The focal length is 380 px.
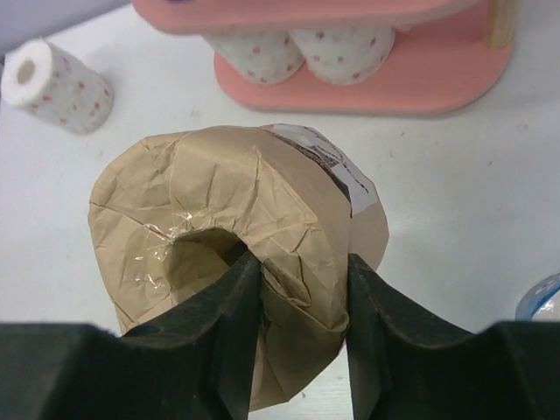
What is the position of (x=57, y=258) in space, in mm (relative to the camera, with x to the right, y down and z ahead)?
(-376, 82, 669)

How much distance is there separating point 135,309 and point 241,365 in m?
0.071

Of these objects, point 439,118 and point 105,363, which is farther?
point 439,118

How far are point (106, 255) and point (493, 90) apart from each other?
441 mm

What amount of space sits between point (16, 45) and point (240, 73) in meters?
0.617

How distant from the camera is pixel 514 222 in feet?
1.268

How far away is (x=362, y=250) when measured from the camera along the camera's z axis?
15.1cm

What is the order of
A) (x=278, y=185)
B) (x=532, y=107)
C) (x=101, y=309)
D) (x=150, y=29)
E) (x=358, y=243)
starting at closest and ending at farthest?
(x=278, y=185), (x=358, y=243), (x=532, y=107), (x=101, y=309), (x=150, y=29)

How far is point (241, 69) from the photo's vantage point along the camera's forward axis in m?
0.497

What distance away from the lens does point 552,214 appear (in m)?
0.372

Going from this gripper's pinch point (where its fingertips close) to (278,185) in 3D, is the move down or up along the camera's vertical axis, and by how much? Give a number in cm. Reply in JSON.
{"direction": "up", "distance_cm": 2.6}

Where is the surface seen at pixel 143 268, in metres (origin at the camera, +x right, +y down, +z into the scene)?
(-0.052, 0.022, 0.149)

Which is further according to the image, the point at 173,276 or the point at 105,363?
the point at 173,276

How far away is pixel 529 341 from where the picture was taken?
3.1 cm

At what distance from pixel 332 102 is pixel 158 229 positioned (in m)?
0.376

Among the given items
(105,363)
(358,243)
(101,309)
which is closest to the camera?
(105,363)

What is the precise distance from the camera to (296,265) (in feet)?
0.395

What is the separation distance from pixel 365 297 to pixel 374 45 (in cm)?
39.0

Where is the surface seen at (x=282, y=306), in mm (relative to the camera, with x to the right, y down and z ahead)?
(1, 31, 123)

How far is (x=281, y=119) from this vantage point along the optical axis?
0.535 meters

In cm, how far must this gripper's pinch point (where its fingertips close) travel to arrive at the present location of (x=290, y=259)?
2.9

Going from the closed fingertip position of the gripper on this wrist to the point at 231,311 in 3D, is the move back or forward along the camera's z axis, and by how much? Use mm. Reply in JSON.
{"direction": "back", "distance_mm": 62}

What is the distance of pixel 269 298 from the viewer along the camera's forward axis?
0.408 feet

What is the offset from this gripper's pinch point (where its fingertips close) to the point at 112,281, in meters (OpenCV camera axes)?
(-0.074, 0.010, 0.006)

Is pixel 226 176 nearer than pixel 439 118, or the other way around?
pixel 226 176

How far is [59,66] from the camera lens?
0.595 m

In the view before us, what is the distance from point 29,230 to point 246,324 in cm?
75.2
